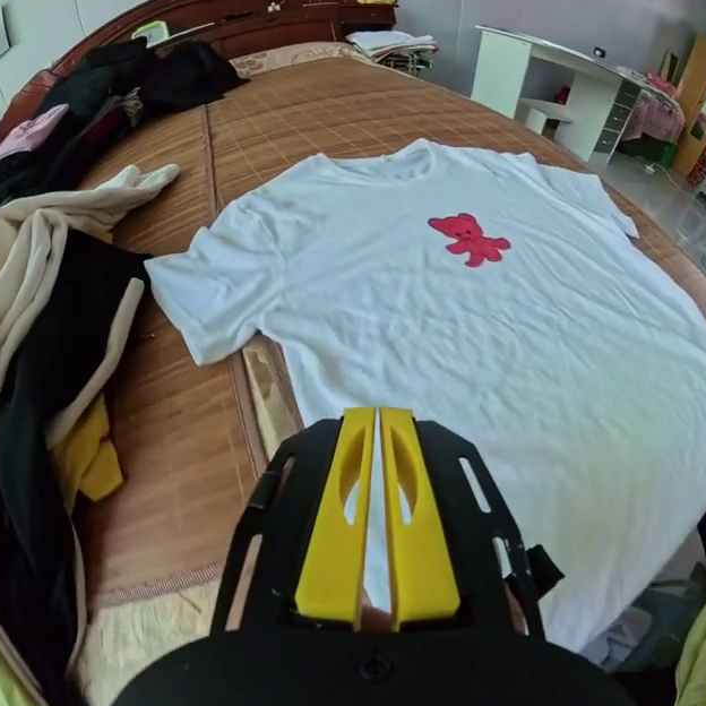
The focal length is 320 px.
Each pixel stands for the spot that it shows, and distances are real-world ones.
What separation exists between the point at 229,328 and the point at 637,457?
46.0 centimetres

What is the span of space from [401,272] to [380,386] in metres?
0.169

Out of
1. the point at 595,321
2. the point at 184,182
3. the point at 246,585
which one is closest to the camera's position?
the point at 246,585

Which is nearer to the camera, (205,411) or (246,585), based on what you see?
(246,585)

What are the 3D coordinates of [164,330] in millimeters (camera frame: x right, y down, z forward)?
(-245, -37, 382)

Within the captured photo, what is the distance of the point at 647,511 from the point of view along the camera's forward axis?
19.3cm

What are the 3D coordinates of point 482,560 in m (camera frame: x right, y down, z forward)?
(0.030, 0.047, 0.059)

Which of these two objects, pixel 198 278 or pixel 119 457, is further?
pixel 198 278

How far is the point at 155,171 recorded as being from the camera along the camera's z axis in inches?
23.18

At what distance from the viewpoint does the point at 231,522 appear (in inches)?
9.67

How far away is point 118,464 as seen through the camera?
283 millimetres

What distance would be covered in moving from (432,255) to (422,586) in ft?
1.385

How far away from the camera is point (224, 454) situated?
11.23 inches

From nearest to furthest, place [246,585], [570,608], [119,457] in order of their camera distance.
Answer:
[246,585]
[570,608]
[119,457]

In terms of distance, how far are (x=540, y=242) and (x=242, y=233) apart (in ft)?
1.476

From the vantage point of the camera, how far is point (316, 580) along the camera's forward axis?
0.186 feet

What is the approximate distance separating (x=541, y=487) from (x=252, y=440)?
0.889 feet

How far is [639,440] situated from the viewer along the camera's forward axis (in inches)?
9.42

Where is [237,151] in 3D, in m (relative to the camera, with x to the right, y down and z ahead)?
(-0.281, -0.498, 0.682)

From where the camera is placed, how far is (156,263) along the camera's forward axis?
410 mm

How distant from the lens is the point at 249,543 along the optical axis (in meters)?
0.066

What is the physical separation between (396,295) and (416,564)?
344mm
